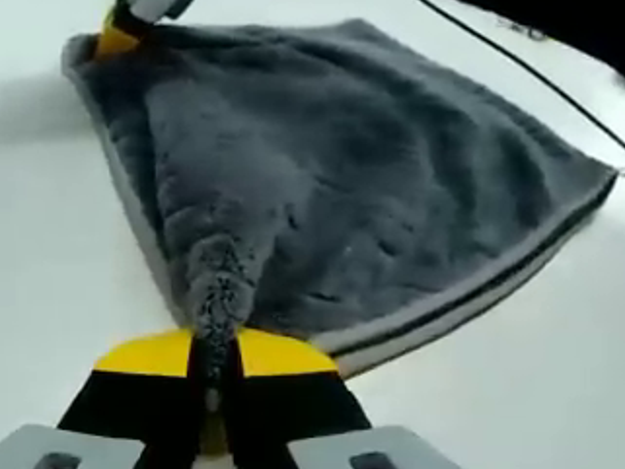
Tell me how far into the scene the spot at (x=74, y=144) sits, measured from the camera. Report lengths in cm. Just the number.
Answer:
19.4
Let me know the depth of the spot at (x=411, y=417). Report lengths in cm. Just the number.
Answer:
13.0
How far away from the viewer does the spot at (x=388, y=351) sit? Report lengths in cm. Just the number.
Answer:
14.7
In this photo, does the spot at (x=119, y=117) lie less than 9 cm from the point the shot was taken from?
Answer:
No
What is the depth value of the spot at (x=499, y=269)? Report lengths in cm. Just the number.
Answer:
19.2
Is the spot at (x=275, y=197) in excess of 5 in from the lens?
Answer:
Yes
